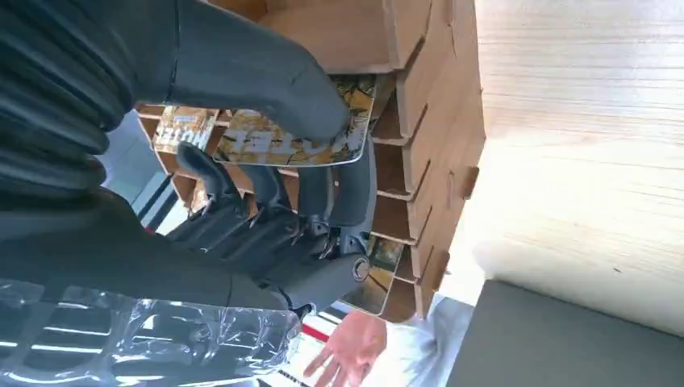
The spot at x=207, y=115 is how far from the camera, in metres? 0.21 metres
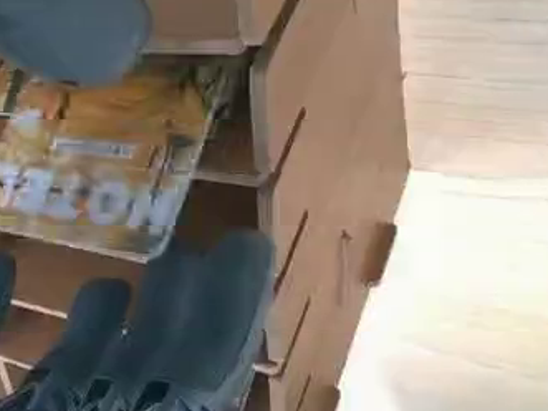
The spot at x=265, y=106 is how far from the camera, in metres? 0.15 metres
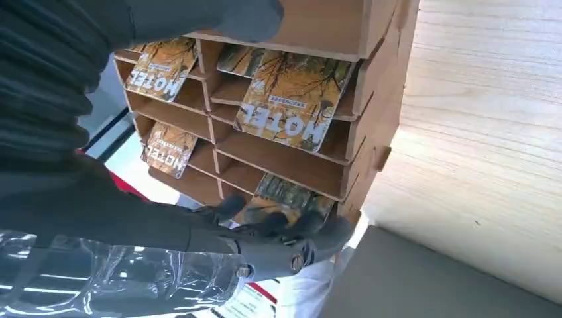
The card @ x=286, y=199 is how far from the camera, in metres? 0.19 metres
